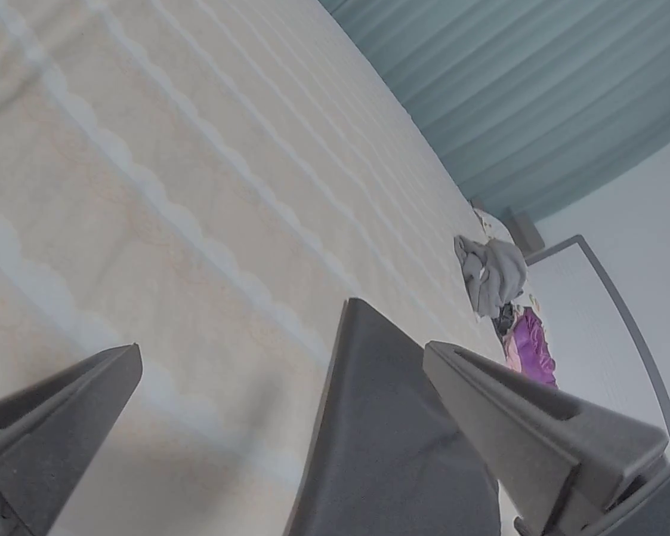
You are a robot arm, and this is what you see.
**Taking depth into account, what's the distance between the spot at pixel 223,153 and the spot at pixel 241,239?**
About 6.6 centimeters.

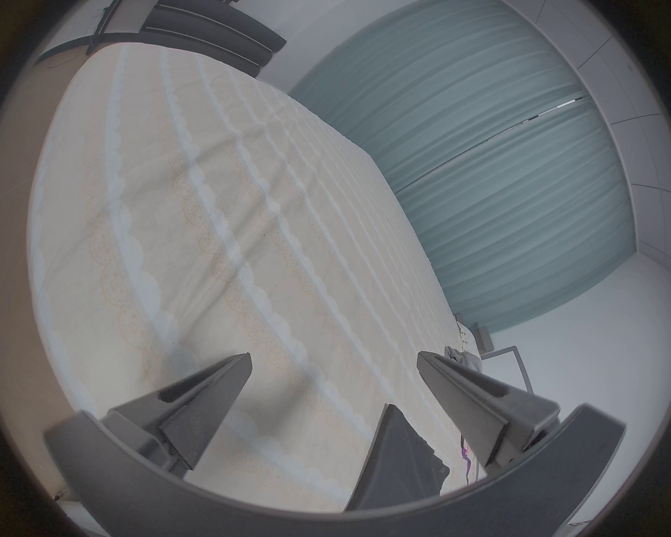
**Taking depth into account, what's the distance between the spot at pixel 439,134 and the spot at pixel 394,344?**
About 163.7 centimeters.

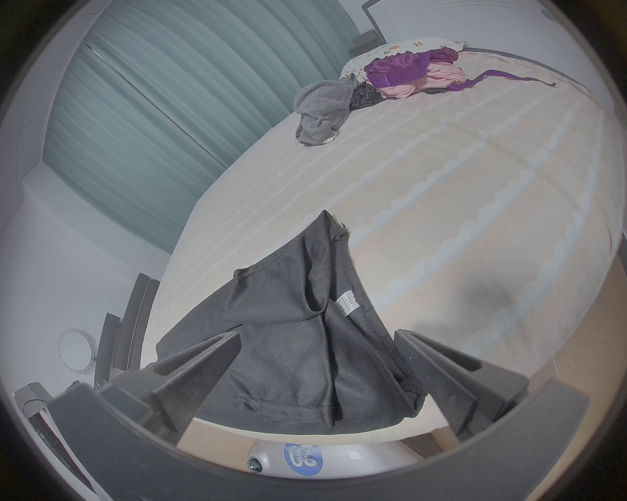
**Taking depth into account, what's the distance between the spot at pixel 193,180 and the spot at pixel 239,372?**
About 188.4 centimeters.

